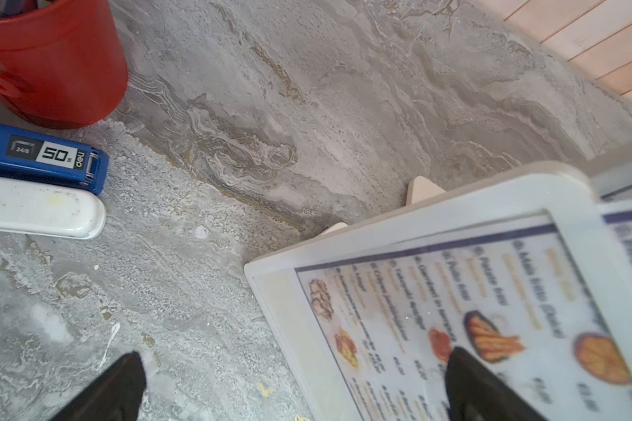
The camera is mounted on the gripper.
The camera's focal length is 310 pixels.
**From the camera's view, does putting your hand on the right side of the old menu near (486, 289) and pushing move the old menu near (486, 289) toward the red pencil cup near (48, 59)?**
yes

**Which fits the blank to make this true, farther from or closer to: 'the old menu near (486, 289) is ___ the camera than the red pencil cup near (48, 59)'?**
closer to

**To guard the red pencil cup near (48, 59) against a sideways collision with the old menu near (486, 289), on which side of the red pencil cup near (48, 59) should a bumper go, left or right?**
right

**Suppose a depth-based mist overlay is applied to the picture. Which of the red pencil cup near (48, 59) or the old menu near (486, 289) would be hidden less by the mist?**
the old menu

